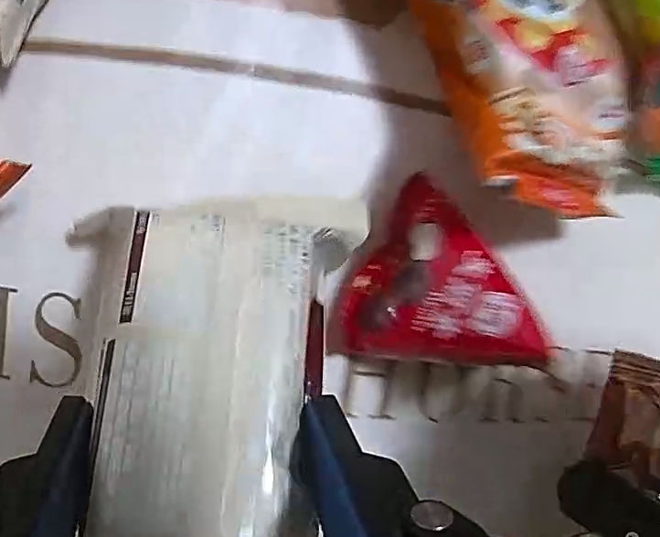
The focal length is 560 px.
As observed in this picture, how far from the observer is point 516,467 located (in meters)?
0.194

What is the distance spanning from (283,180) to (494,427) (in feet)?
0.369

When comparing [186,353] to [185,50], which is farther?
[185,50]

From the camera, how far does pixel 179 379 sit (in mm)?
111

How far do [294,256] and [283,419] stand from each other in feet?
0.121

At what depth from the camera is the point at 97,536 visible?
97 millimetres

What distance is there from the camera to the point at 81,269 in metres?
0.147

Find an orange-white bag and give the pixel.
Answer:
[529, 69]

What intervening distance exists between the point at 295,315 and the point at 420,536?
0.059 metres

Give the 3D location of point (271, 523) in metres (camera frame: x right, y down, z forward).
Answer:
(-0.010, 0.051, 0.104)

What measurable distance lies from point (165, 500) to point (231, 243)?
58 millimetres

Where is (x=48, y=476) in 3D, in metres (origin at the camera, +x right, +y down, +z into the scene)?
(-0.046, 0.036, 0.083)

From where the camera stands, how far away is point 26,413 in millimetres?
143

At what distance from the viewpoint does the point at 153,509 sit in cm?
10.0

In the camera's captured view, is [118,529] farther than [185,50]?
No

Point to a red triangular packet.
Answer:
(438, 289)

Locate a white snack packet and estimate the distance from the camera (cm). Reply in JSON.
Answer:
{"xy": [206, 399], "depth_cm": 11.1}

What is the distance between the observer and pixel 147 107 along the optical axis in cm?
15.2

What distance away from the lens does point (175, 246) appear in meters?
0.124

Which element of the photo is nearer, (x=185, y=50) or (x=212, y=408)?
(x=212, y=408)
